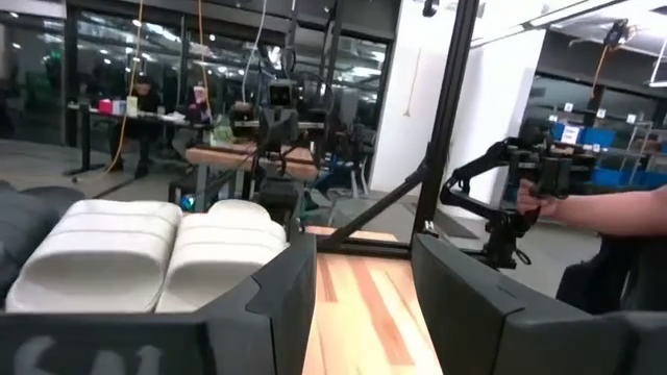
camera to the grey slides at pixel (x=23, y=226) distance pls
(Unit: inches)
Approximately 10 inches.

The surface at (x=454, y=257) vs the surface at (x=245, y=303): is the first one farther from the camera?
Yes.

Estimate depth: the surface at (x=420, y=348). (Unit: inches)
Estimated at 21 inches.

